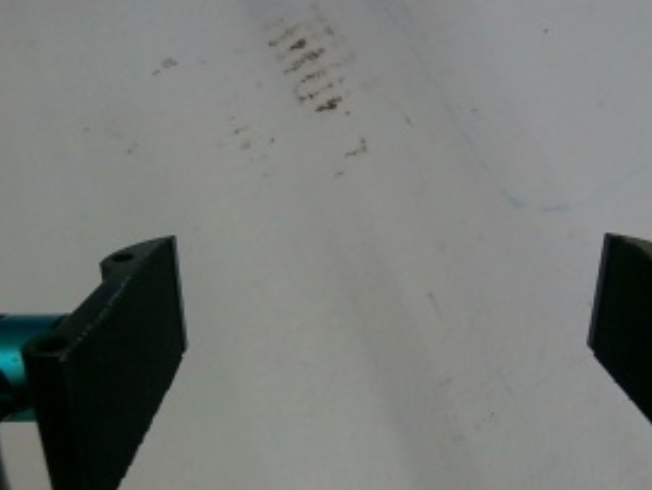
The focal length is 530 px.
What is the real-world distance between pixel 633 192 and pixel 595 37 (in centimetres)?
10.0

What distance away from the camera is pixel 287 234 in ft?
0.960

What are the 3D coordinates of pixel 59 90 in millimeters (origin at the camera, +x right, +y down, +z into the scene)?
(-163, -94, 320)

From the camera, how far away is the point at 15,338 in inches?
2.93

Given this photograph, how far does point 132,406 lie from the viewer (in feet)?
0.265

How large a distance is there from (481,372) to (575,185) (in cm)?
11.8

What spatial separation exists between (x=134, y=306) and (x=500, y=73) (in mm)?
287

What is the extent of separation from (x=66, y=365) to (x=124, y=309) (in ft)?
0.054

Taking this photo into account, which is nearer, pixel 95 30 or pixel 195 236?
pixel 195 236

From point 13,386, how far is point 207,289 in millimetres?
217

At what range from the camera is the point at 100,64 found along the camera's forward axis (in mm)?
324

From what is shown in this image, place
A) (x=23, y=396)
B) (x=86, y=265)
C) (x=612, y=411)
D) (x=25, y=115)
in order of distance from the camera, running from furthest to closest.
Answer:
(x=25, y=115), (x=86, y=265), (x=612, y=411), (x=23, y=396)

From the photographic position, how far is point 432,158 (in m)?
0.300

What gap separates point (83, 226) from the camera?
0.299 meters

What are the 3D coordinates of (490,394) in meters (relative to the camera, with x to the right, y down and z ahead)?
(0.084, 0.076, 0.268)

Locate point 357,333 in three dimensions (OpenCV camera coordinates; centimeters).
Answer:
(1.7, 4.6, 27.8)

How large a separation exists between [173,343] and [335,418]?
0.610 ft

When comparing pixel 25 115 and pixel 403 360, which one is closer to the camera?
pixel 403 360

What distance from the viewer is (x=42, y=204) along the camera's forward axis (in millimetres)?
303

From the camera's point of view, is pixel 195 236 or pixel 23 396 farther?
pixel 195 236

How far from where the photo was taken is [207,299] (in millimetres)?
286

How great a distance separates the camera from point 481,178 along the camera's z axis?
11.65 inches

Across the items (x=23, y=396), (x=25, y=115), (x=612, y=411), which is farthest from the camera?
(x=25, y=115)
